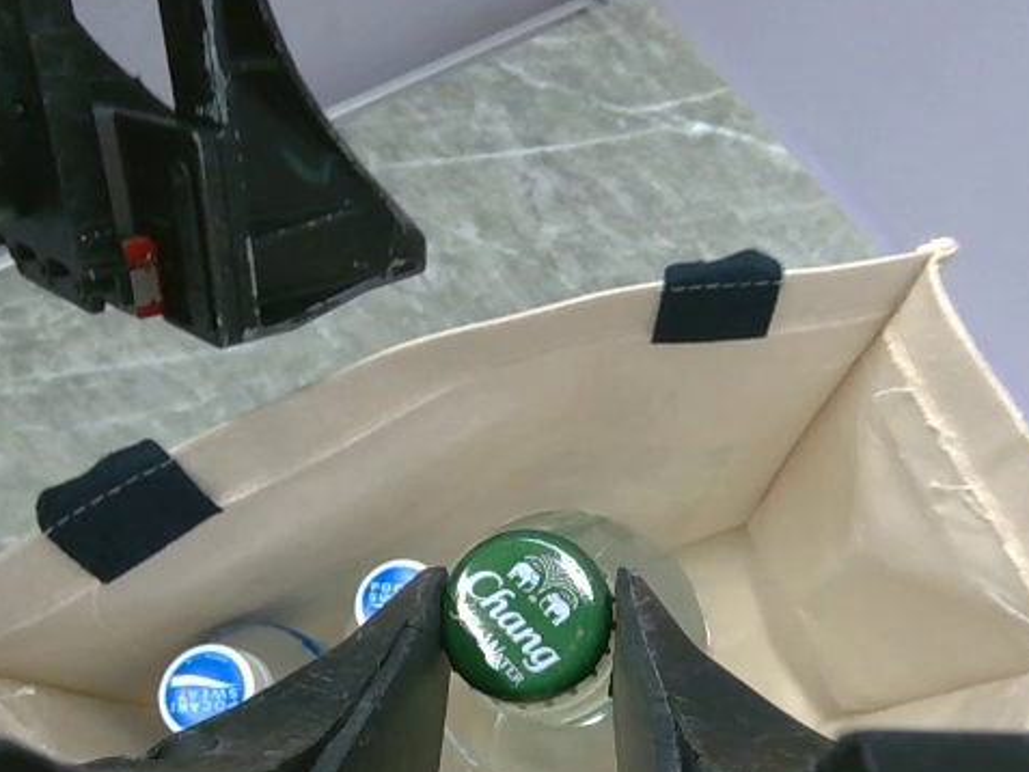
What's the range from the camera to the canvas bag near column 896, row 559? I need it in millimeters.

313

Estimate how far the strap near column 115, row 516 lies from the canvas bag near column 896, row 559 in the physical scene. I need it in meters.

0.260

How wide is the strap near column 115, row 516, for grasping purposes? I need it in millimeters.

37

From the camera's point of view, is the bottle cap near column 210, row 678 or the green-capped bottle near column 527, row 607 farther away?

bottle cap

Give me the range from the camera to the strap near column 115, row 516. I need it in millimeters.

231

